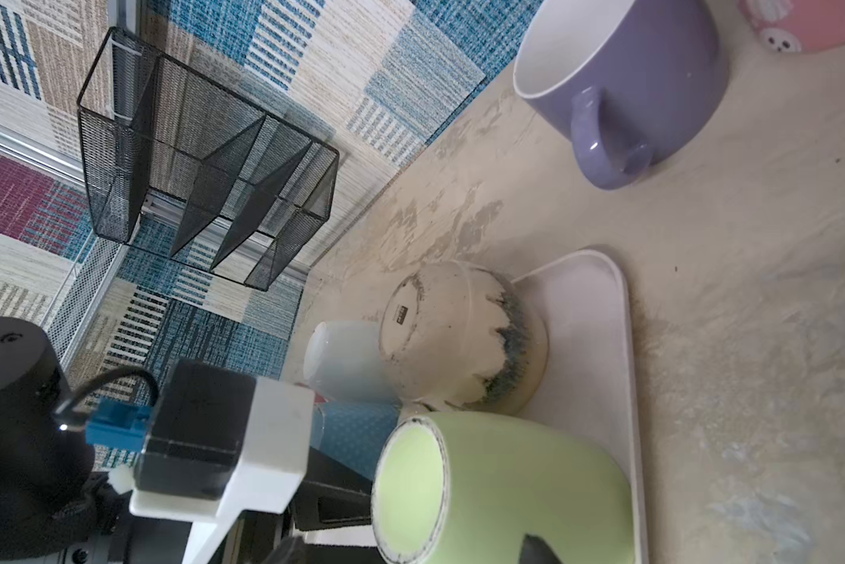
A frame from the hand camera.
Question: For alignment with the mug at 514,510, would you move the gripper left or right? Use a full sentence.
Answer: Horizontally, the mug at 514,510 is offset from the gripper to the right.

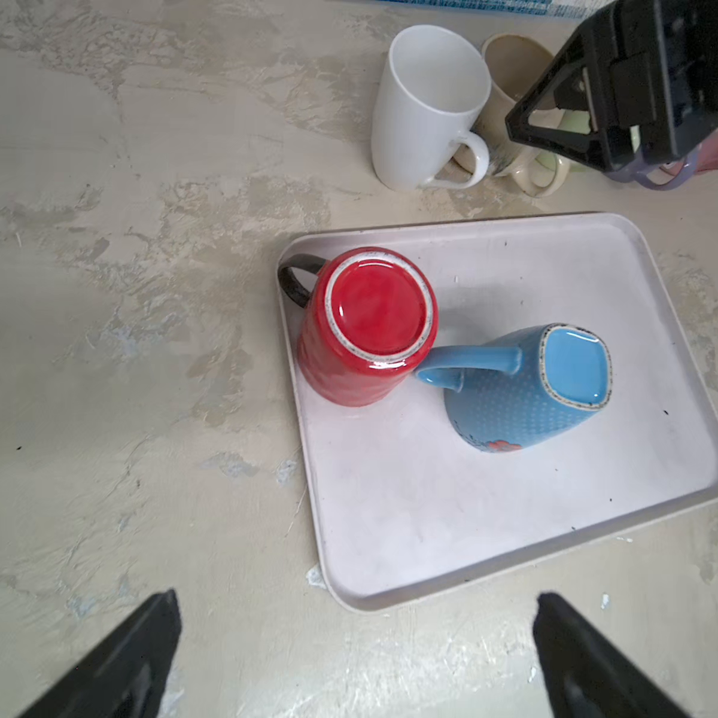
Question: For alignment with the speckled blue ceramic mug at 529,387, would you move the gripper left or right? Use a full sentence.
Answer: Horizontally, the speckled blue ceramic mug at 529,387 is offset from the gripper to the right.

